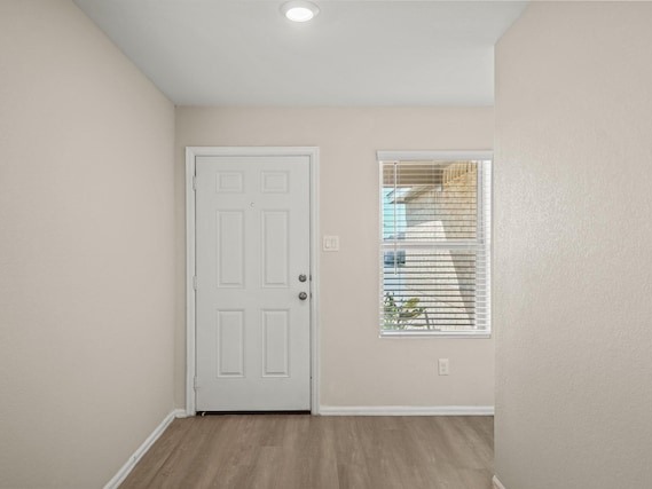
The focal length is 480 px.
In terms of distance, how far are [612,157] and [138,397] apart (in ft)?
9.11

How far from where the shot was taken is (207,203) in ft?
12.2

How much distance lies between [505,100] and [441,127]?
1408mm

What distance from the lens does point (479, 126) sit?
3782 mm

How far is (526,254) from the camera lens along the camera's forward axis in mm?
2147

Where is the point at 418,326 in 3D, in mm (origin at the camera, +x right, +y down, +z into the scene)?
(737, 656, 3811)

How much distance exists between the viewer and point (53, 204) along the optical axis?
6.46ft

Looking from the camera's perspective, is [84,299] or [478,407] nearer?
[84,299]

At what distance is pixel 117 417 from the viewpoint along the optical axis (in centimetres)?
261

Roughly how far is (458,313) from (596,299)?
88.0 inches

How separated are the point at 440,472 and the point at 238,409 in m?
1.64

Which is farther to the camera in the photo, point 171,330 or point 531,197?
point 171,330

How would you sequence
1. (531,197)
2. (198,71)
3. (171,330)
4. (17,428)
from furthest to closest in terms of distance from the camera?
(171,330)
(198,71)
(531,197)
(17,428)

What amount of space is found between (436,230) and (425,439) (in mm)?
1543

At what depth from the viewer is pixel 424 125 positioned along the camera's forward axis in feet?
12.4

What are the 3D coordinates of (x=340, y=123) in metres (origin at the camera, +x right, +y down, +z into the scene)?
(0.12, -0.95, 3.75)

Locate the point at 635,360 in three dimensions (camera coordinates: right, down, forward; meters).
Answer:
(0.91, 0.34, 1.43)

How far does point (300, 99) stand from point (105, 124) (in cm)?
149

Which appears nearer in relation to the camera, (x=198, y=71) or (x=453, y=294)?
(x=198, y=71)

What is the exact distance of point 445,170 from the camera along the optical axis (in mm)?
3800

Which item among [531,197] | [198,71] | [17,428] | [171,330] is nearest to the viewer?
[17,428]

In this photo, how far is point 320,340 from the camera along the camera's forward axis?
3.72 m

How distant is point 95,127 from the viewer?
7.75ft
